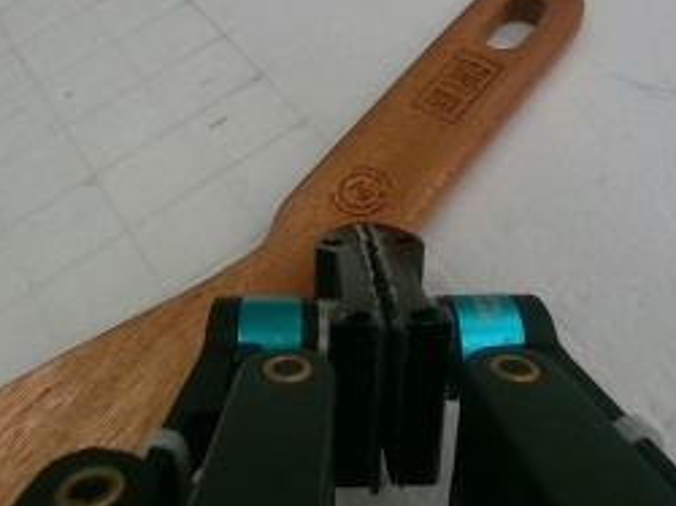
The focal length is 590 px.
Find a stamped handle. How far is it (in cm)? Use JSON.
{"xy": [385, 177], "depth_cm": 10.7}
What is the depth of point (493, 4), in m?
0.129
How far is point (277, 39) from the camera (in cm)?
15.3
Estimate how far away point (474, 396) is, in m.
0.064
